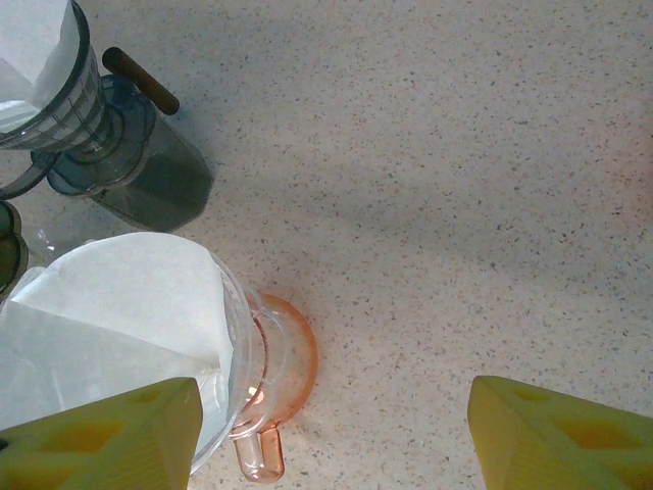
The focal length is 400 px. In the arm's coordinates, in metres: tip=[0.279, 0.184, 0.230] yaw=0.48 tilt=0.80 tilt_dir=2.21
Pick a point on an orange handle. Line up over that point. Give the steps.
Orange handle: at (267, 449)
Where the gripper would land: (381, 387)
Gap right in the image ≈ -0.077 m
Gap up in the image ≈ -0.040 m
Image right, in the arm's axes = (cos(yaw), sin(yaw)) = (cos(0.48), sin(0.48)) = (0.887, 0.462)
Image up, in the arm's axes = (-sin(yaw), cos(yaw)) = (-0.462, 0.887)
Move = gap right × image right + gap up × image up = -0.077 × (0.887, 0.462) + (-0.040) × (-0.462, 0.887) = (-0.050, -0.071) m
Target = tip + move = (0.279, 0.184) + (-0.050, -0.071) = (0.229, 0.113) m
Distance to move = √((-0.050)² + (-0.071)²) = 0.087 m
Lined up before moving (within 0.02 m)? 0.087 ≥ 0.02, so no
